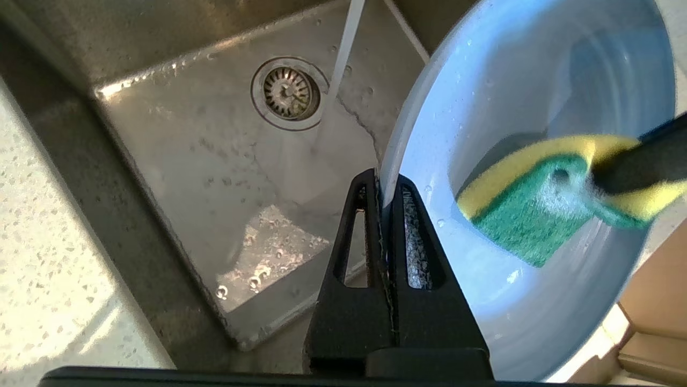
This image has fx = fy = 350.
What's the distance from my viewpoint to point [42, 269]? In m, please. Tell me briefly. It's roughly 0.214 metres from the lens.
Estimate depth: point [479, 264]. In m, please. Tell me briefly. Approximately 0.184 metres.
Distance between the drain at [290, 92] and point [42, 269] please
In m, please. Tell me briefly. Straight line: 0.379 metres.
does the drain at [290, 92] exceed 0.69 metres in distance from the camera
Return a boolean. false
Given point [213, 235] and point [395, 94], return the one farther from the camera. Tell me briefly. Point [395, 94] is the more distant one.
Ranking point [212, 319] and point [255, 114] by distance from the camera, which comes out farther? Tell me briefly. The more distant is point [255, 114].
